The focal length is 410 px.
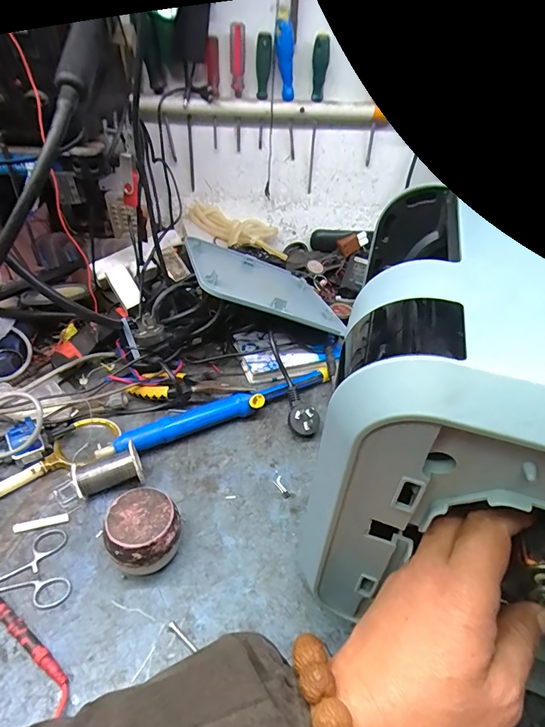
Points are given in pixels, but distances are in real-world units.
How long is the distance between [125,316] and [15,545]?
33.5cm

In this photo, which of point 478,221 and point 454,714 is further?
point 478,221

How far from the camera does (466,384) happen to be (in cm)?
17.4

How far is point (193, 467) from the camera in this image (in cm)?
46.0

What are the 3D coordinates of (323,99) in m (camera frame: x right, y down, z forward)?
(0.084, -0.431, 0.674)

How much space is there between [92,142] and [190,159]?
287 mm

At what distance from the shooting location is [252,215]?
81.6 cm

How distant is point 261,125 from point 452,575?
0.706 metres

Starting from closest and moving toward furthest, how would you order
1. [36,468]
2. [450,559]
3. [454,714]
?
[454,714] < [450,559] < [36,468]

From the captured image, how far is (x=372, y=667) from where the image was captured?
21.3 cm

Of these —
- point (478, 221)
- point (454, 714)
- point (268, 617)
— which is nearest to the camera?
point (454, 714)

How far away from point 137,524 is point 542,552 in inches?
11.35

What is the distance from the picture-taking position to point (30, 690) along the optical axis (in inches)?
11.67

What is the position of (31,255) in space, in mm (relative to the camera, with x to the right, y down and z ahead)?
(-383, -172, 655)

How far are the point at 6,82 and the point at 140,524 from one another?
0.458 m

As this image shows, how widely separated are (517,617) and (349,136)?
0.733 metres

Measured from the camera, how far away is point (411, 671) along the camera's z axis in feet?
0.664

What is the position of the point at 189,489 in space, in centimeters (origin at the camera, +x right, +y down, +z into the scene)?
(-8.8, 13.3, 43.6)

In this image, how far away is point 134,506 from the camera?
0.354m

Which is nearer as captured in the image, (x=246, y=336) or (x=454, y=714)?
(x=454, y=714)

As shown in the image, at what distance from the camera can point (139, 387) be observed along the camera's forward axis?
52.8 centimetres

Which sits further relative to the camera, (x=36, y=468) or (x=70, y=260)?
(x=70, y=260)

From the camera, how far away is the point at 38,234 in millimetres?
703
